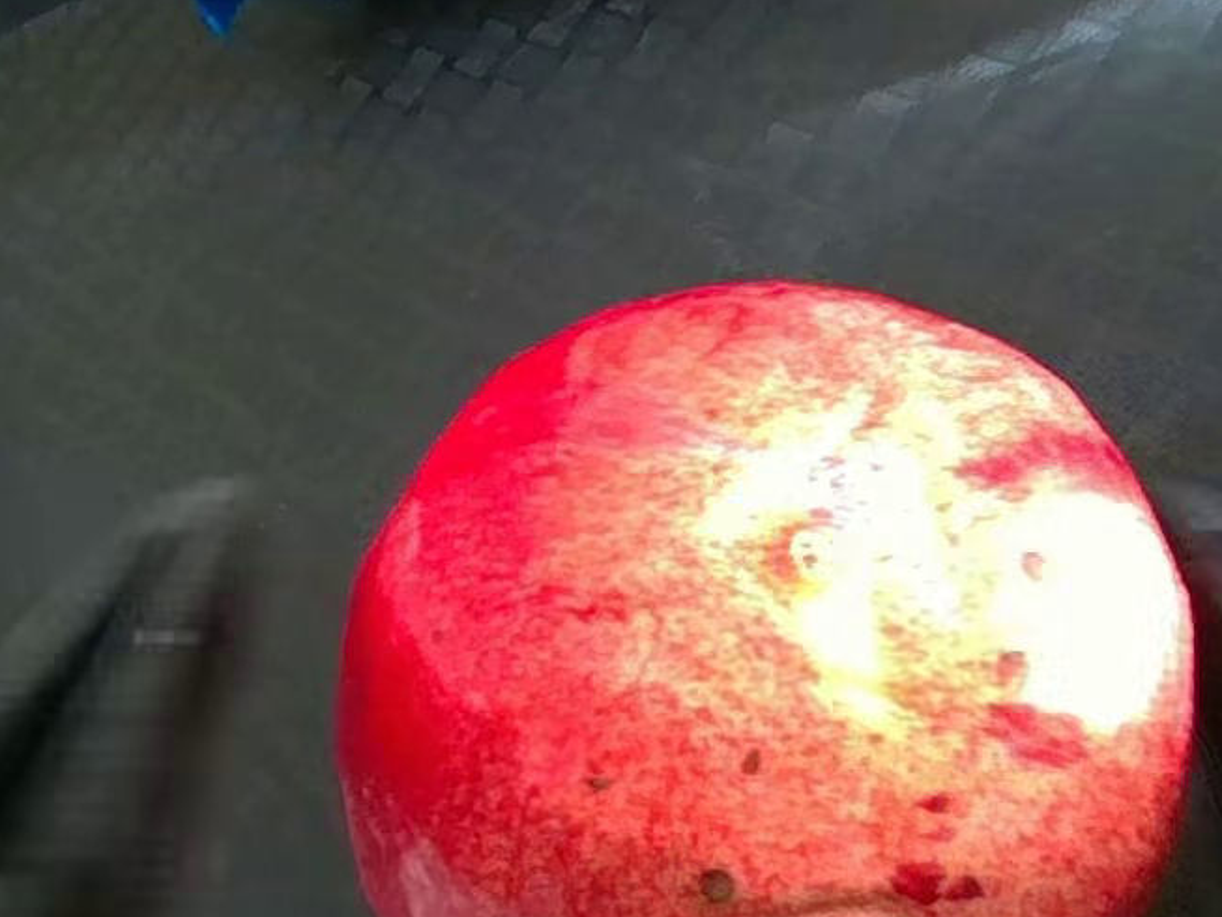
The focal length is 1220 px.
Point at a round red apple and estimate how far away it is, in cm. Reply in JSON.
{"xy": [764, 738], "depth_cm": 8.2}
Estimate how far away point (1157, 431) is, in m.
0.155
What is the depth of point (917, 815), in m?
0.081
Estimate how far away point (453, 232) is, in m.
0.205
